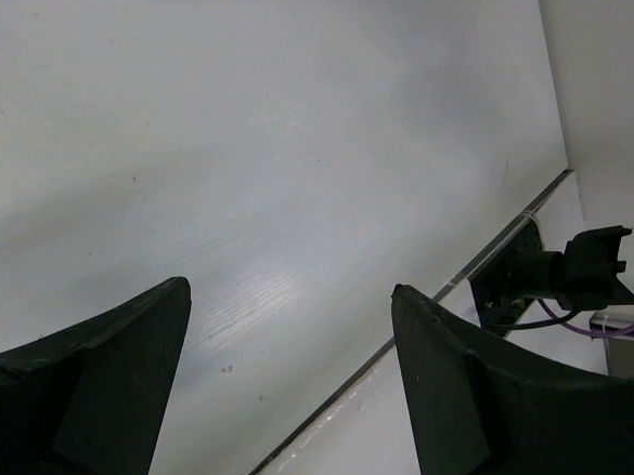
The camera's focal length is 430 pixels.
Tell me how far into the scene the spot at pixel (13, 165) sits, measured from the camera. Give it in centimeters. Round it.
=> 22 centimeters
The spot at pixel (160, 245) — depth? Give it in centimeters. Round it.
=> 28 centimeters
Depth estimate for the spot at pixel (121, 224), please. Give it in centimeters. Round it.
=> 26 centimeters
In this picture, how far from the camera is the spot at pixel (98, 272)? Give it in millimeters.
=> 252 millimeters
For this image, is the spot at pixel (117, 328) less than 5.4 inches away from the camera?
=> Yes
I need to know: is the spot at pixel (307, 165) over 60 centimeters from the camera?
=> No
